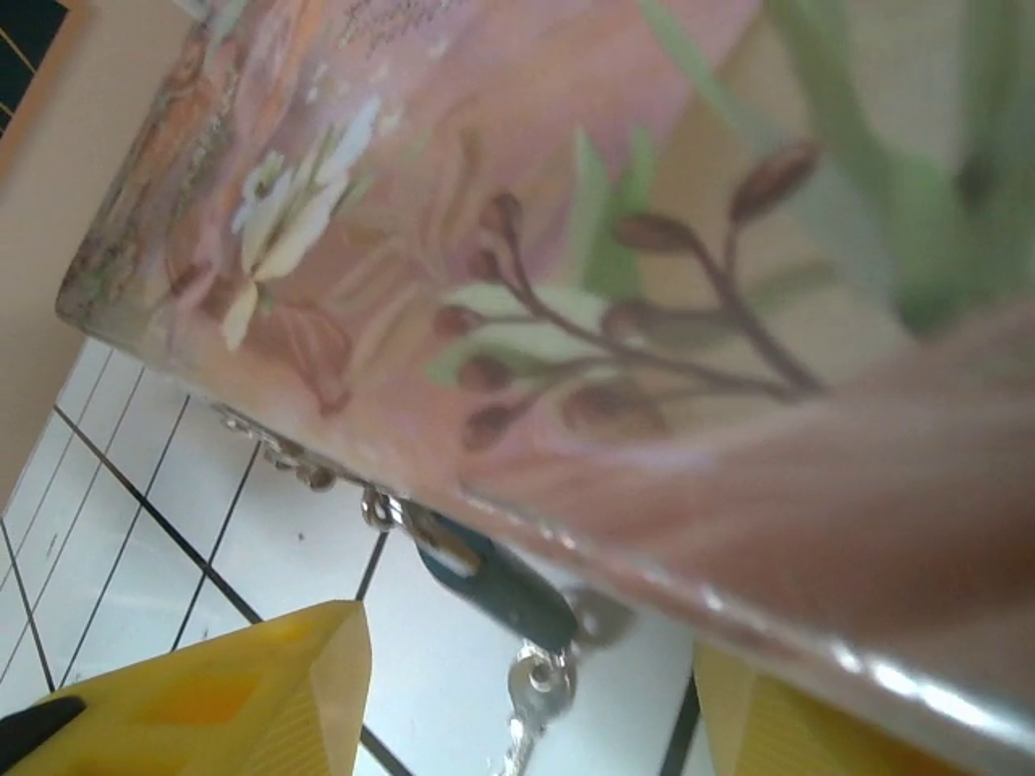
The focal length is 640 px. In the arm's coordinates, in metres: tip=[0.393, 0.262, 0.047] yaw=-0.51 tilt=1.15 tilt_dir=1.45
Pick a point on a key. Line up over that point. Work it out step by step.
Key: pixel (540, 686)
Going straight down, the gripper lands at: (655, 657)
Offset right in the picture ~ -0.026 m
Offset up in the picture ~ -0.002 m
Picture right, in the arm's axes = (cos(yaw), sin(yaw)) = (cos(-0.51), sin(-0.51)) = (0.873, -0.488)
Picture up, in the arm's axes = (-sin(yaw), cos(yaw)) = (0.488, 0.873)
Move = offset right * picture right + offset up * picture up = -0.026 * (0.873, -0.488) + (-0.002) * (0.488, 0.873) = (-0.024, 0.011) m
New position = tip + move = (0.393, 0.262) + (-0.024, 0.011) = (0.369, 0.273) m
Length of the move = sqrt((-0.024)**2 + 0.011**2) = 0.026 m
Already lined up (within 0.02 m)? 0.026 >= 0.02, so no
